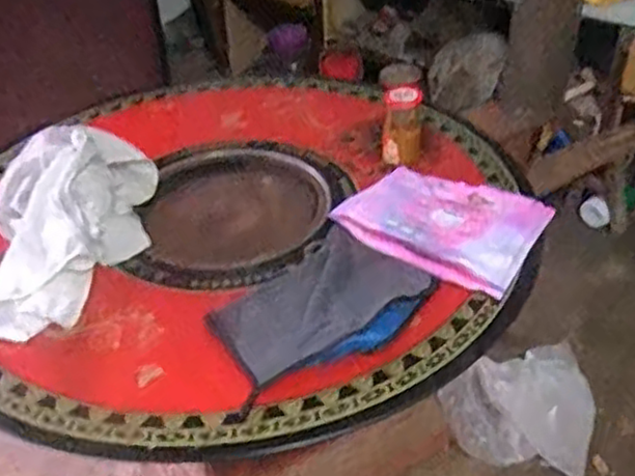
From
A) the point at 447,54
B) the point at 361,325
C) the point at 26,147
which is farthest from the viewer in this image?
the point at 447,54

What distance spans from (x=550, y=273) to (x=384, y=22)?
0.719 m

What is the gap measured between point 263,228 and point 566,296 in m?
0.795

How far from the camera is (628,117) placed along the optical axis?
5.401 feet

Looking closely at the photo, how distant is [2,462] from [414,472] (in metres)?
0.757

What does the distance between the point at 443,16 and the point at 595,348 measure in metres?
0.817

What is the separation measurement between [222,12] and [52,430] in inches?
58.66

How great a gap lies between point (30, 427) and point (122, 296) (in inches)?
7.87

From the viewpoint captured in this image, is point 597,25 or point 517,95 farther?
point 597,25

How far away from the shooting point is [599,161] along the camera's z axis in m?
1.561

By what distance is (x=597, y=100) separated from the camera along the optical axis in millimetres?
1639

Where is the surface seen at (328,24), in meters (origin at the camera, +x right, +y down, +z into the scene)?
(0.027, -0.533, 1.850)

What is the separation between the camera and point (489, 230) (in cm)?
97.2

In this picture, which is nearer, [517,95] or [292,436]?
[292,436]

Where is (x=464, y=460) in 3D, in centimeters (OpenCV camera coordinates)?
(26.8, 40.8, 133.6)

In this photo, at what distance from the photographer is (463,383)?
4.309 feet

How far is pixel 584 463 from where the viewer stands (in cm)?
133.4

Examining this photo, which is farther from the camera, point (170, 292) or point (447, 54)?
point (447, 54)

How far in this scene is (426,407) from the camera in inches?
51.79

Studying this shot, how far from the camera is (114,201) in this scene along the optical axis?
100.8 cm

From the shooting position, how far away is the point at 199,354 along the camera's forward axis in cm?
85.6

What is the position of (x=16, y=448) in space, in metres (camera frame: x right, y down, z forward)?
(-0.557, 0.389, 1.366)

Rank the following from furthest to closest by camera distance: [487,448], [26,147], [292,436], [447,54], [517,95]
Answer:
[447,54]
[487,448]
[517,95]
[26,147]
[292,436]
